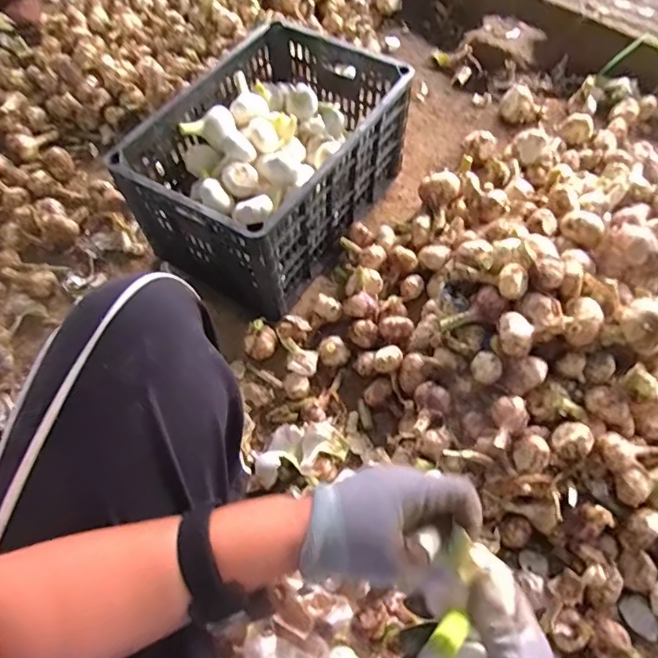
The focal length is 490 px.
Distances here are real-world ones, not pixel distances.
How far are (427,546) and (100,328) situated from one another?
283 mm

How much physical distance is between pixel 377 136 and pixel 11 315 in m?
0.715

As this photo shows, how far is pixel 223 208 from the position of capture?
0.816 m

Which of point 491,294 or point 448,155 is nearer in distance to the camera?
point 491,294

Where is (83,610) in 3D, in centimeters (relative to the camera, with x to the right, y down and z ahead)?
(-14.9, 17.1, 30.0)

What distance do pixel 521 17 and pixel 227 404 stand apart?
123.1cm

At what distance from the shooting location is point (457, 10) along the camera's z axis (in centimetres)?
124.6

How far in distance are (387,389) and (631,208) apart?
1.683ft

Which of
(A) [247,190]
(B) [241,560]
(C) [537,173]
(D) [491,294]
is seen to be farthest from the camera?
(C) [537,173]

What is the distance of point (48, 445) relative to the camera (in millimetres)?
360

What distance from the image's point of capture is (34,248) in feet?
3.169

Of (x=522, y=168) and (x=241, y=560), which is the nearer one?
(x=241, y=560)

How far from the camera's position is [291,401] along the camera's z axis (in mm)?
781

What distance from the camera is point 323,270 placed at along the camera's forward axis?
89.5 centimetres

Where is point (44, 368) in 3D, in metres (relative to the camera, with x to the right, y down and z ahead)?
(-0.234, 0.032, 0.407)

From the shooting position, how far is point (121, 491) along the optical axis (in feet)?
1.210

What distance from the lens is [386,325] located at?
30.77 inches

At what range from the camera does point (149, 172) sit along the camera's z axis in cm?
82.7

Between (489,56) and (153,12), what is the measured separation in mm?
831

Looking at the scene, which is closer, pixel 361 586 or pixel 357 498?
pixel 357 498

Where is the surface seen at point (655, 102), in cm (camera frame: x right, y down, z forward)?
(72.0, -49.9, 108.5)

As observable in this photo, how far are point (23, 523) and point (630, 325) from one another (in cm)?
71.5

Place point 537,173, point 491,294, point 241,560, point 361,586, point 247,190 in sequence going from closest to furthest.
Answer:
point 241,560
point 361,586
point 491,294
point 247,190
point 537,173
